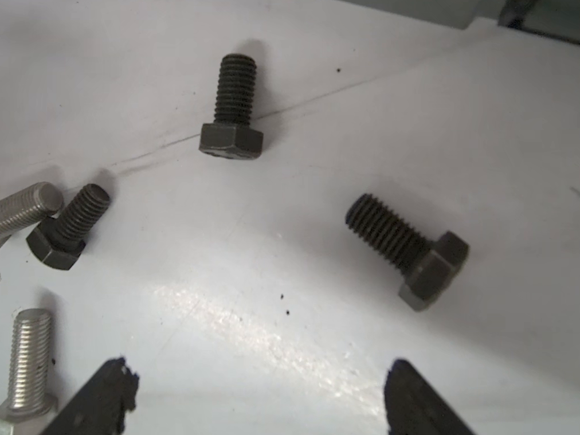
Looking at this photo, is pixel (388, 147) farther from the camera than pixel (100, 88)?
no
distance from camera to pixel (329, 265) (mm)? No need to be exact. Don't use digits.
one hundred forty-three millimetres
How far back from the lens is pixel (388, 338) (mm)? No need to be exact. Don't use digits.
one hundred forty-two millimetres
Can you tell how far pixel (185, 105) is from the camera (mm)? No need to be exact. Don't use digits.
one hundred forty-eight millimetres
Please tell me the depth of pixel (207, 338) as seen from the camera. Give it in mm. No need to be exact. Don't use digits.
one hundred sixty-one millimetres
